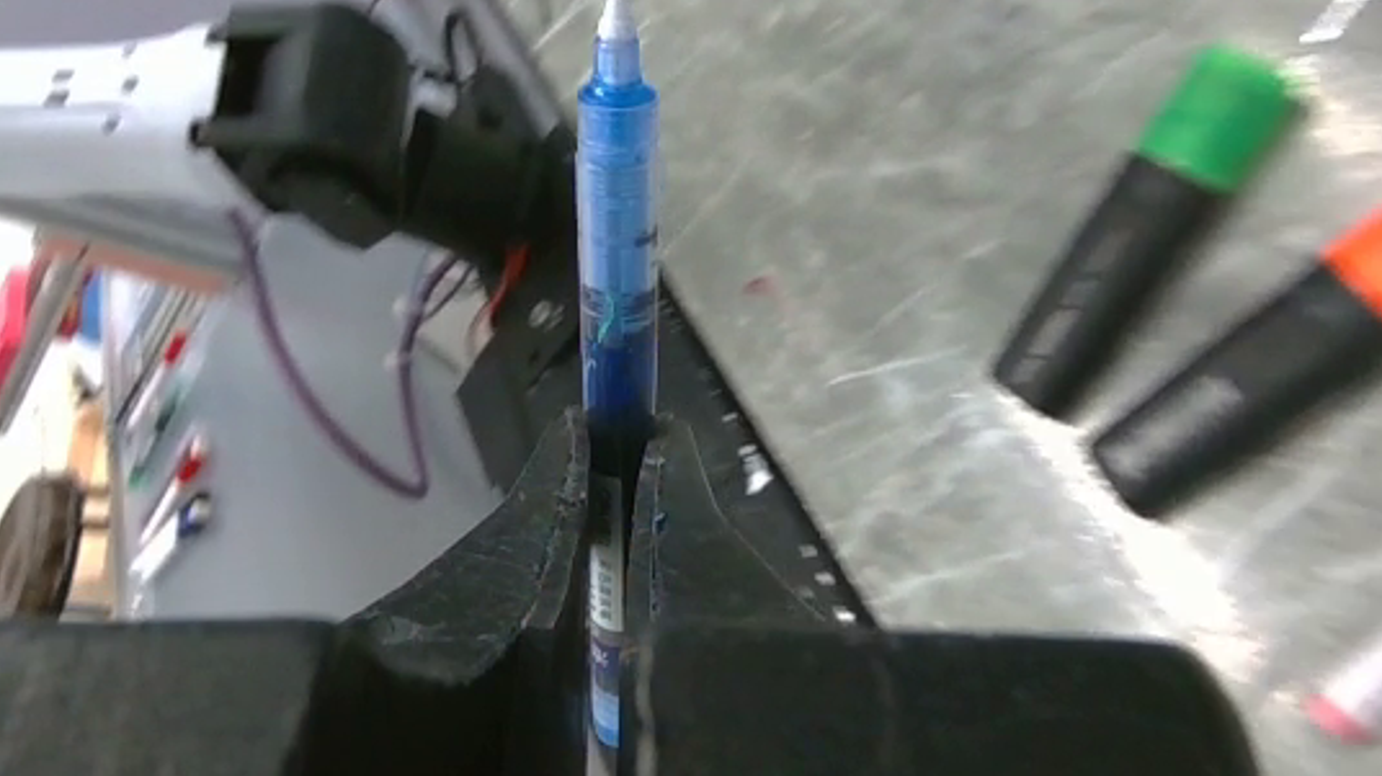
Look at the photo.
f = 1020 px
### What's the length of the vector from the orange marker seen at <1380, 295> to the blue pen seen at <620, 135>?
~7.6 inches.

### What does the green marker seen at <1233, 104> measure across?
~1.0 inches.

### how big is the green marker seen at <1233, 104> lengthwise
~4.1 inches.

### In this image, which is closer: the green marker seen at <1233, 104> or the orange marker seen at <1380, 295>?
The orange marker.

